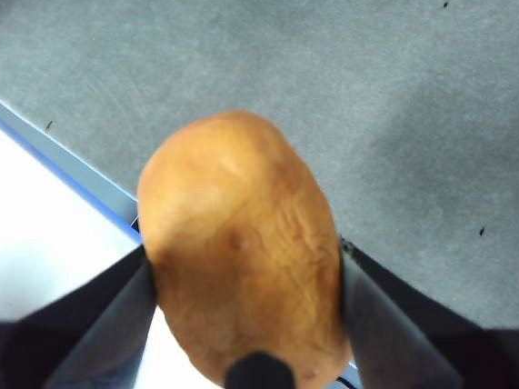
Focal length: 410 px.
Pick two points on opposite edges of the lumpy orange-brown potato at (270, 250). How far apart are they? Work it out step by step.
Actual size ≈ 5.2 cm
Opposite edges: (154, 279), (336, 234)
Size in pixels = √((336 − 154)² + (279 − 234)²) = 187 px
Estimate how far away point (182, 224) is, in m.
0.10
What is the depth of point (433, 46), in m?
0.30
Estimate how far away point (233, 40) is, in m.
0.33
